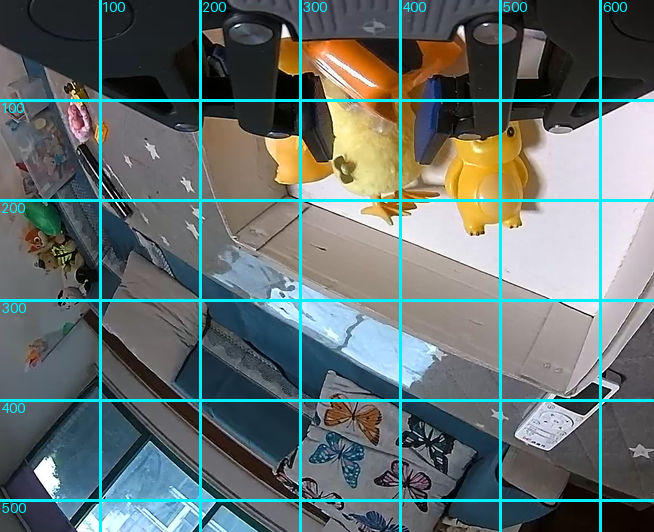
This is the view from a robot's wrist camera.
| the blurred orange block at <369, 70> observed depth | 140 mm |
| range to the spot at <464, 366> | 376 mm |
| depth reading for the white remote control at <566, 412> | 303 mm |
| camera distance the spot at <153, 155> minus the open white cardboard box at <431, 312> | 220 mm |
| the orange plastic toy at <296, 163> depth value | 245 mm |
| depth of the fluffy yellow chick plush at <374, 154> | 203 mm |
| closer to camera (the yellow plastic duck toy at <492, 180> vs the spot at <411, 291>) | The yellow plastic duck toy at <492, 180> |
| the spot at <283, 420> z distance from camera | 1721 mm |
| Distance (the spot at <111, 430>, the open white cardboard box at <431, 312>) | 3027 mm |
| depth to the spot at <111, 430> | 2537 mm |
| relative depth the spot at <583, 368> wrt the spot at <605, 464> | -155 mm |
